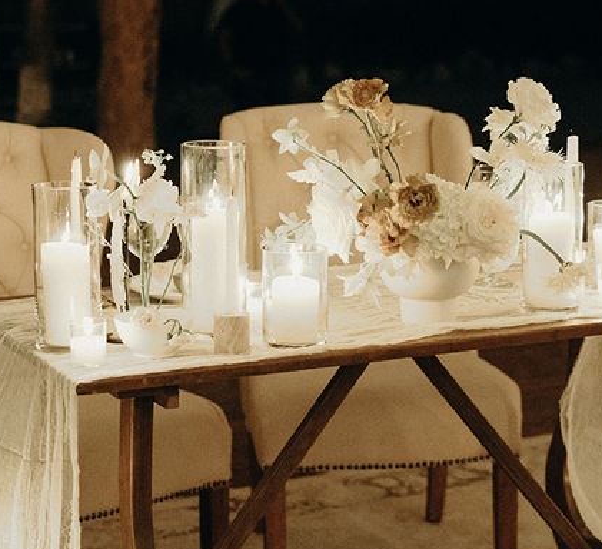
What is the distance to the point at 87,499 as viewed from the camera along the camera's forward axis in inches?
114

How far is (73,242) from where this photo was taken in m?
2.49

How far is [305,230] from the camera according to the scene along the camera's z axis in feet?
8.71

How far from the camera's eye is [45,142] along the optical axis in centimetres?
338

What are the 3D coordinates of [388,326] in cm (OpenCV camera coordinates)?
(14, 8, 256)

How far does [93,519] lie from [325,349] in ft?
2.41

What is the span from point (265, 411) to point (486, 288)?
23.4 inches

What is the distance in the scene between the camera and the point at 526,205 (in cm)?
271

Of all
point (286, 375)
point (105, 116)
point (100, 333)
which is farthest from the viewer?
point (105, 116)

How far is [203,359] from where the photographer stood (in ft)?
7.76

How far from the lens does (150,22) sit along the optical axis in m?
6.91

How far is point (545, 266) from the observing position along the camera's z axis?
2.63m

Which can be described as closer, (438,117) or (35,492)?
(35,492)

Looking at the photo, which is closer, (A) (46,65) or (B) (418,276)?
(B) (418,276)

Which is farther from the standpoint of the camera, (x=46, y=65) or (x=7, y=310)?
(x=46, y=65)

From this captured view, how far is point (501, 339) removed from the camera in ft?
8.18

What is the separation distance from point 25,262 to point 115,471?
23.0 inches

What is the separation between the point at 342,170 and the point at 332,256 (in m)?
0.94

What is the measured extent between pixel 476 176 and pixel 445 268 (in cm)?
25

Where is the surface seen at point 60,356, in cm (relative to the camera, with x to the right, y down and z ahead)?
(-35, 12, 241)

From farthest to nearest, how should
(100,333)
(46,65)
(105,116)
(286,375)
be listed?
(46,65), (105,116), (286,375), (100,333)

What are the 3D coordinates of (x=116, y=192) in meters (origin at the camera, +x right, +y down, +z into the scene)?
(-0.28, -0.12, 2.49)

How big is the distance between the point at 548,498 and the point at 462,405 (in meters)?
0.22
